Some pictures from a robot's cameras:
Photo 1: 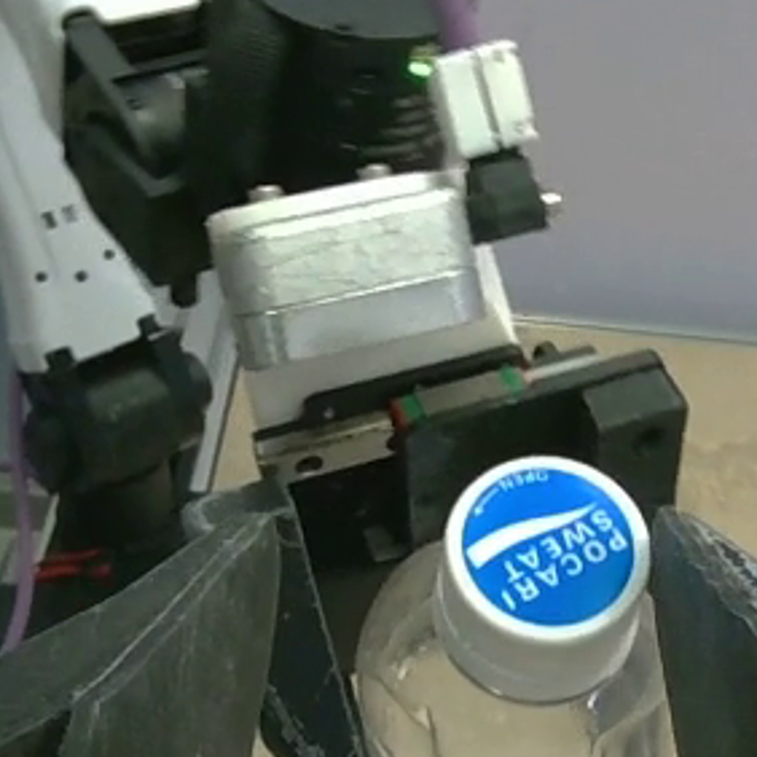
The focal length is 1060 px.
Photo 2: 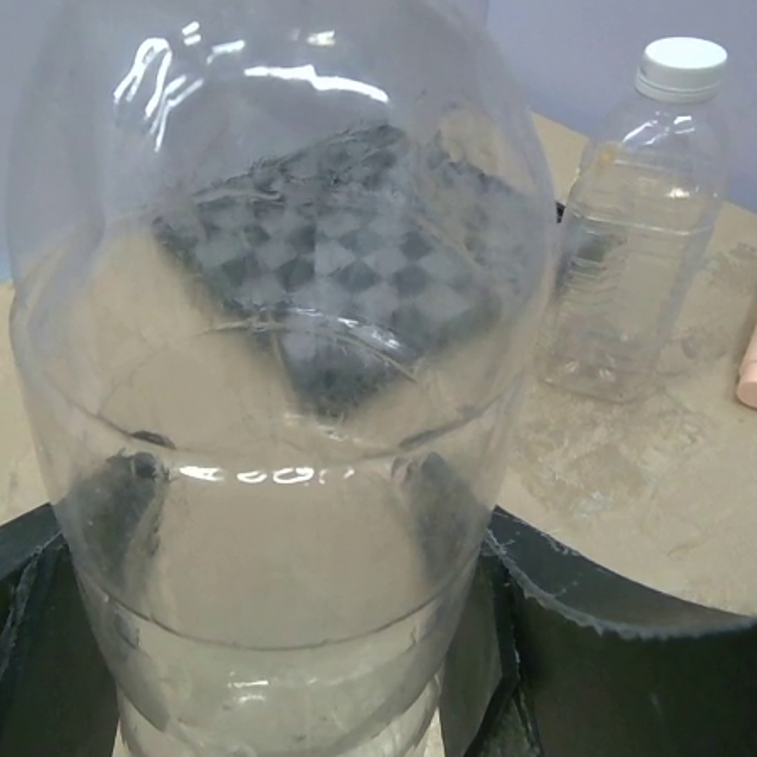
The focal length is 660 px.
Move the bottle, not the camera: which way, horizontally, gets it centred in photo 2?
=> left
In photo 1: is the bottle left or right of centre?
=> right
